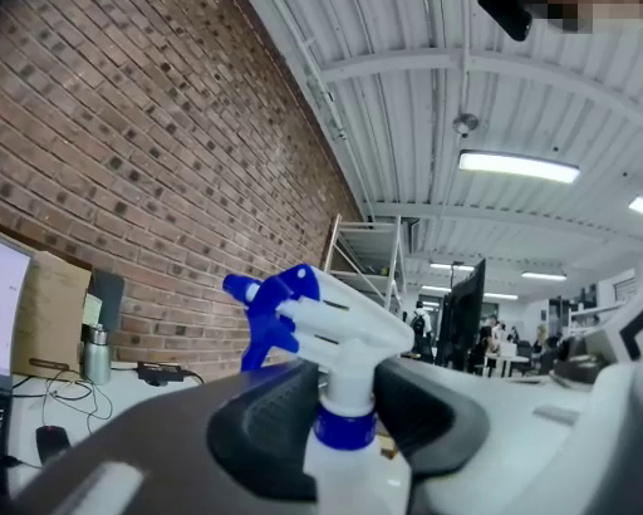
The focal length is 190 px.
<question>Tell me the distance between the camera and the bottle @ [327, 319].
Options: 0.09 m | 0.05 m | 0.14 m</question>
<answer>0.09 m</answer>
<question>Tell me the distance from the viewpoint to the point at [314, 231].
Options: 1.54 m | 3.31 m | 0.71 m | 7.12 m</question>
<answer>1.54 m</answer>
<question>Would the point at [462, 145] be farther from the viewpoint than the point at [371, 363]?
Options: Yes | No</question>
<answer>Yes</answer>
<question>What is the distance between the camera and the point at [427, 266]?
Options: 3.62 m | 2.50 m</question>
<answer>3.62 m</answer>
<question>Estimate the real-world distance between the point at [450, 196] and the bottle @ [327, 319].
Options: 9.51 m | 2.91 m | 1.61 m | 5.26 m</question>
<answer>2.91 m</answer>
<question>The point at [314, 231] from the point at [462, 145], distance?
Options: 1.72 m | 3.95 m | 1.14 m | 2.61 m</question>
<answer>1.72 m</answer>
